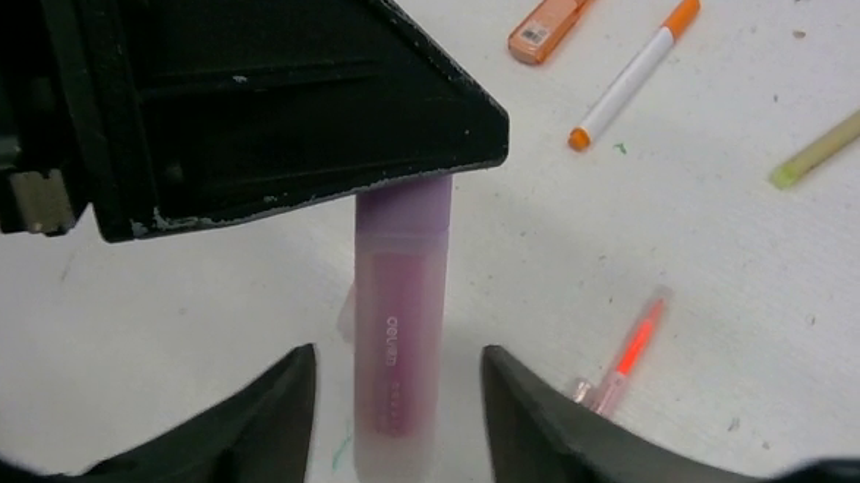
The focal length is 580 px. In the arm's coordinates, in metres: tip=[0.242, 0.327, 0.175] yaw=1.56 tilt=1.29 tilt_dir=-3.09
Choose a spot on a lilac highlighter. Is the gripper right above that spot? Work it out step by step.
Lilac highlighter: at (399, 349)
Where the gripper would land: (397, 338)
Gap right in the picture ≈ 0.001 m
Gap up in the picture ≈ -0.003 m
Picture right, in the arm's axes = (cos(yaw), sin(yaw)) = (cos(1.56), sin(1.56)) = (0.011, 1.000)
Picture up, in the arm's axes = (-sin(yaw), cos(yaw)) = (-1.000, 0.011)
Move = gap right * picture right + gap up * picture up = 0.001 * (0.011, 1.000) + (-0.003) * (-1.000, 0.011) = (0.003, 0.001) m
Goal = tip + move = (0.242, 0.327) + (0.003, 0.001) = (0.245, 0.328) m
Length of the move = sqrt(0.003^2 + 0.001^2) = 0.003 m
Lined up (within 0.02 m)? 0.003 < 0.02, so yes
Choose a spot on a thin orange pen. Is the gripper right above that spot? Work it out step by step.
Thin orange pen: at (629, 346)
Where the gripper would land: (397, 338)
Gap right in the picture ≈ 0.083 m
Gap up in the picture ≈ 0.036 m
Picture right, in the arm's axes = (cos(yaw), sin(yaw)) = (cos(1.56), sin(1.56)) = (0.011, 1.000)
Picture up, in the arm's axes = (-sin(yaw), cos(yaw)) = (-1.000, 0.011)
Move = gap right * picture right + gap up * picture up = 0.083 * (0.011, 1.000) + 0.036 * (-1.000, 0.011) = (-0.035, 0.083) m
Goal = tip + move = (0.242, 0.327) + (-0.035, 0.083) = (0.207, 0.410) m
Length of the move = sqrt((-0.035)^2 + 0.083^2) = 0.090 m
Lined up (within 0.02 m)? 0.090 >= 0.02, so no
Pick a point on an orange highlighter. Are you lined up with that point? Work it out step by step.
Orange highlighter: at (558, 12)
Where the gripper would land: (397, 338)
Gap right in the picture ≈ 0.069 m
Gap up in the picture ≈ 0.247 m
Picture right, in the arm's axes = (cos(yaw), sin(yaw)) = (cos(1.56), sin(1.56)) = (0.011, 1.000)
Picture up, in the arm's axes = (-sin(yaw), cos(yaw)) = (-1.000, 0.011)
Move = gap right * picture right + gap up * picture up = 0.069 * (0.011, 1.000) + 0.247 * (-1.000, 0.011) = (-0.246, 0.072) m
Goal = tip + move = (0.242, 0.327) + (-0.246, 0.072) = (-0.004, 0.399) m
Length of the move = sqrt((-0.246)^2 + 0.072^2) = 0.256 m
Lined up (within 0.02 m)? 0.256 >= 0.02, so no
